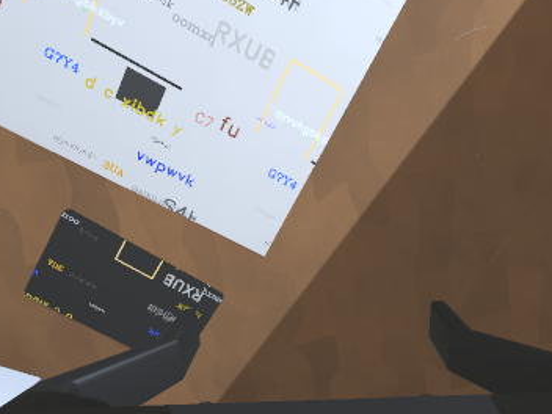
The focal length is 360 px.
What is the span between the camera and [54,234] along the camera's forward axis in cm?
18.6

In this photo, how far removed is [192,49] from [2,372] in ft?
0.636

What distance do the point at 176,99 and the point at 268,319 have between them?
0.380 ft

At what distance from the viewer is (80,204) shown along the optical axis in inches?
7.19

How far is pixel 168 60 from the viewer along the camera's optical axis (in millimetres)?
165

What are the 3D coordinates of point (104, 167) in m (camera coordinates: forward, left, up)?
(0.177, 0.078, 0.018)

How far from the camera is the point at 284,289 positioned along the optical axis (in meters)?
0.187

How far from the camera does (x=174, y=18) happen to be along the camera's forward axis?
16.1 centimetres

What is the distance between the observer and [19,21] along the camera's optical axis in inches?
6.51

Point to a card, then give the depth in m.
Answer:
[115, 284], 0.191 m

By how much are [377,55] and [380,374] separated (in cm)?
16.5

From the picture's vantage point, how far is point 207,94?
0.167 metres

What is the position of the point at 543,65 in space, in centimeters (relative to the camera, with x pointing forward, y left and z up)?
(15.5, -11.9, 6.3)

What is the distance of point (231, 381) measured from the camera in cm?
20.2
